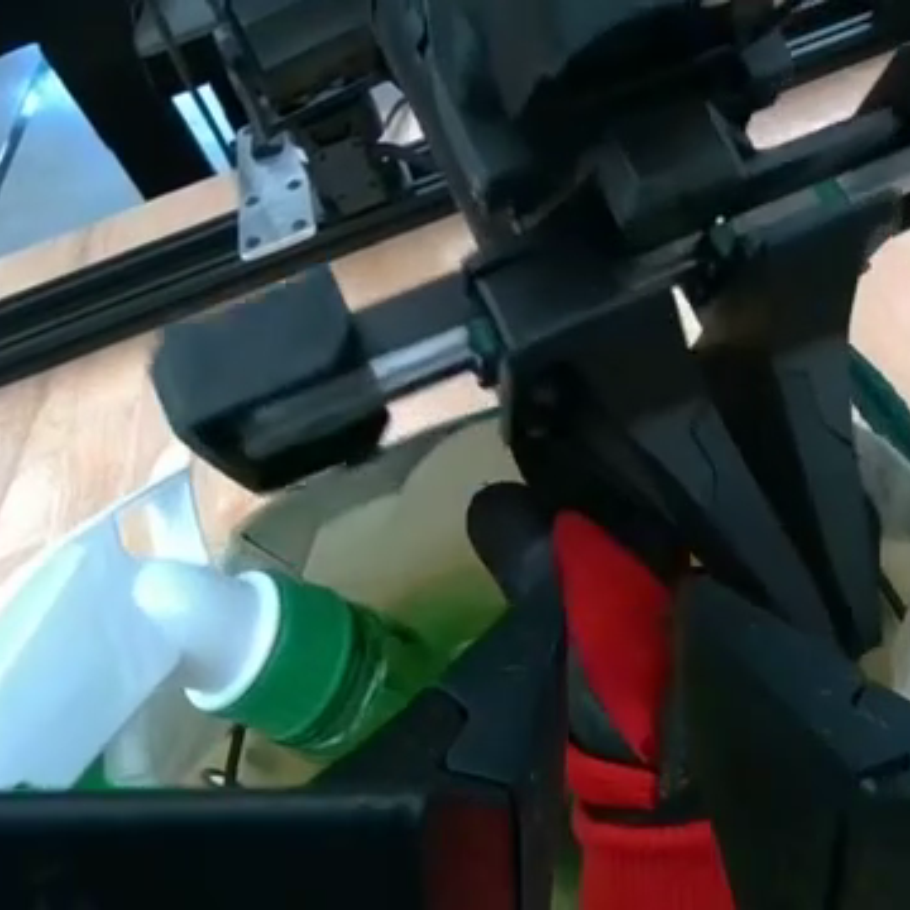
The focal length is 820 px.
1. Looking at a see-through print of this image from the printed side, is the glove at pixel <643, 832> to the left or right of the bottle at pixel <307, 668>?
Right.
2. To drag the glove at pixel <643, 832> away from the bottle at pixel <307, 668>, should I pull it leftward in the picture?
No.
